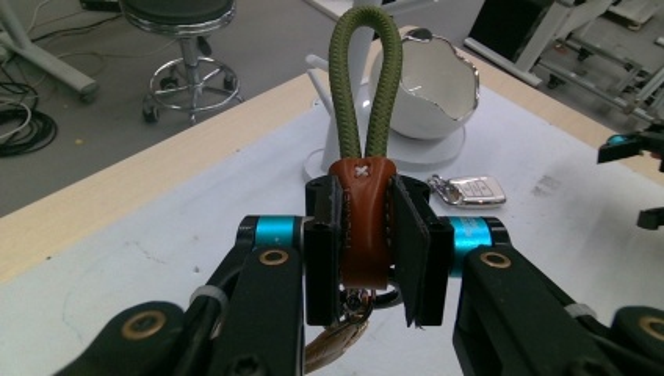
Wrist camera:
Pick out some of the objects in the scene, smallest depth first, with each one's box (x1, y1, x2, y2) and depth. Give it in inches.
silver car key: [428, 174, 506, 208], 15.2 in
white ceramic cup: [370, 28, 479, 139], 17.6 in
black stool: [119, 0, 243, 124], 48.7 in

